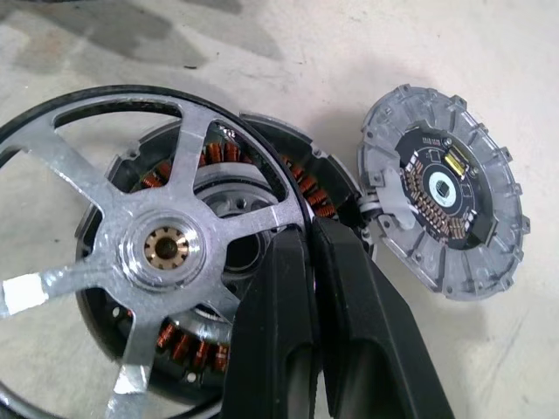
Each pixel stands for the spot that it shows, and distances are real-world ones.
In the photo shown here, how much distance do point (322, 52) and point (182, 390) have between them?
0.159 meters

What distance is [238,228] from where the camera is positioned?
0.296 ft

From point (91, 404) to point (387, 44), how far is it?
0.208 meters

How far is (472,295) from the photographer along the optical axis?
0.129 metres

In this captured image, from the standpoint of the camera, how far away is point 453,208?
0.142 meters

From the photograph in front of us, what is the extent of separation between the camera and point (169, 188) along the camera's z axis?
0.288ft

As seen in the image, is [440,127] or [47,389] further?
[440,127]

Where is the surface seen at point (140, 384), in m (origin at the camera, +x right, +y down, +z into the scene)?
(-0.031, 0.041, 0.079)

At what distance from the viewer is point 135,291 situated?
82 mm

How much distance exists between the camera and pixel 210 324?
8.9cm

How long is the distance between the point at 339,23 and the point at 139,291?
0.168 metres

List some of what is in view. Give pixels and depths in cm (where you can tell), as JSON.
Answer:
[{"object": "spoked rotor", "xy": [166, 247], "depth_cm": 8.5}, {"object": "lid", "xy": [445, 205], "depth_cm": 14.1}, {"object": "motor housing", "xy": [301, 188]}]

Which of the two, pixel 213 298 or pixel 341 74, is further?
pixel 341 74

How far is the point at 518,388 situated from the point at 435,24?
0.624 feet

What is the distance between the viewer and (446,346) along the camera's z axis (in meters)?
0.142

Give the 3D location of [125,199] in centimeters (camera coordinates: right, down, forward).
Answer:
(-3.7, -0.2, 8.5)

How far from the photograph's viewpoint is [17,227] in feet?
0.379

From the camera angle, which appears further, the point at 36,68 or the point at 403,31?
the point at 403,31
